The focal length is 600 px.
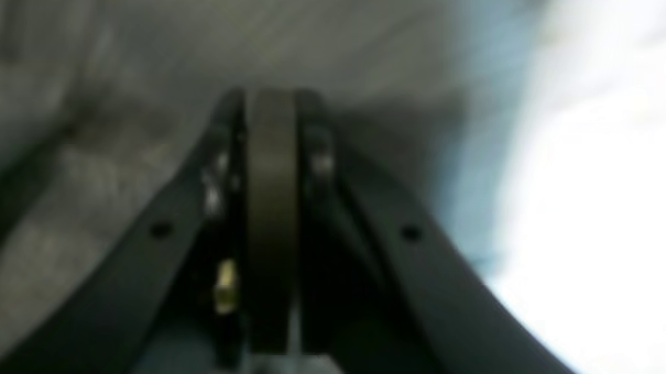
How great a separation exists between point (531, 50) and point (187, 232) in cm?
11.2

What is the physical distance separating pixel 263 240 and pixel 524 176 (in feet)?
0.329

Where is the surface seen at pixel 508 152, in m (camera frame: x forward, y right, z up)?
(0.166, 0.046, 0.009)

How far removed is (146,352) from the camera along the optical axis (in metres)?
0.065

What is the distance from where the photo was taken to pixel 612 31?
16.0 centimetres

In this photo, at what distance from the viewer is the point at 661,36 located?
6.19 inches

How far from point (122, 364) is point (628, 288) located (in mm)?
153

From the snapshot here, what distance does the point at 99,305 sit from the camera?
0.068 m

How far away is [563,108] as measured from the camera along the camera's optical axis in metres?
0.165

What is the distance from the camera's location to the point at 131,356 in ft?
0.203

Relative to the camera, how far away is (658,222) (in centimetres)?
16.8

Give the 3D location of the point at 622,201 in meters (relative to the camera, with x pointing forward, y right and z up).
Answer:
(0.168, 0.077, -0.004)

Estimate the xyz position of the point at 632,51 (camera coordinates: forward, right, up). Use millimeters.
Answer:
(160, 75, 34)

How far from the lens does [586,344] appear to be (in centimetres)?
18.0

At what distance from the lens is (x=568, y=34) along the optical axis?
0.160 metres
